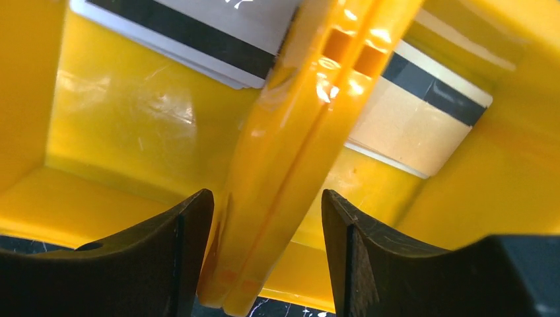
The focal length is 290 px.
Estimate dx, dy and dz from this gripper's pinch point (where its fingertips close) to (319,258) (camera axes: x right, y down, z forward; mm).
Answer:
(36, 52, 56)

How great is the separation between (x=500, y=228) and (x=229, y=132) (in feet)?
0.537

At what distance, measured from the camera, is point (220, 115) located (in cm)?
16.1

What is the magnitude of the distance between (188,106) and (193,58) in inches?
1.03

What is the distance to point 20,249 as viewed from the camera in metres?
0.181

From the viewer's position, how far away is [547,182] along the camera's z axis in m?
0.144

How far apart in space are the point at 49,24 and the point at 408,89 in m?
0.184

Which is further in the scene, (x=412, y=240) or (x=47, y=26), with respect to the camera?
(x=47, y=26)

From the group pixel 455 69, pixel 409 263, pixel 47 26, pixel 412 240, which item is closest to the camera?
pixel 409 263

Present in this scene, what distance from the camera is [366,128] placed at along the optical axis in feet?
0.557

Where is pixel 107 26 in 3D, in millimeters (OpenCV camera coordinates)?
(-83, -65, 136)

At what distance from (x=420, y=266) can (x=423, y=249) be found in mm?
24

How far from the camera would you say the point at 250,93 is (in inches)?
6.22

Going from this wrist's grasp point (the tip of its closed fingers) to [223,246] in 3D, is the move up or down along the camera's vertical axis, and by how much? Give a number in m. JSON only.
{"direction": "down", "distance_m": 0.018}

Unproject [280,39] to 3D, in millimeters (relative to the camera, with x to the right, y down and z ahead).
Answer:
(0, -62, 146)

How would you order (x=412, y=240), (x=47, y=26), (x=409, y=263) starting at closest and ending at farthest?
(x=409, y=263)
(x=412, y=240)
(x=47, y=26)

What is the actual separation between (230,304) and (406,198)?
5.32 inches

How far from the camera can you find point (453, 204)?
0.184 meters

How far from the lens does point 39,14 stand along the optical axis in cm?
12.7

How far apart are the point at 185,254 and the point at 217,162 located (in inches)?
2.92

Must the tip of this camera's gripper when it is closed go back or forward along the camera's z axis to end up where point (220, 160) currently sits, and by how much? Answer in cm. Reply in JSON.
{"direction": "forward", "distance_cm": 2.3}

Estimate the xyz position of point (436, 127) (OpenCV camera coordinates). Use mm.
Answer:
(95, -21, 173)

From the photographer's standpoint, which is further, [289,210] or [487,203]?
[487,203]

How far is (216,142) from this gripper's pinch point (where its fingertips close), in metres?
0.045

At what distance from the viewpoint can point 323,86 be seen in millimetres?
93

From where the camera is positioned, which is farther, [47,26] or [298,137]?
[47,26]

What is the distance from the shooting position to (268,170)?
0.104 metres
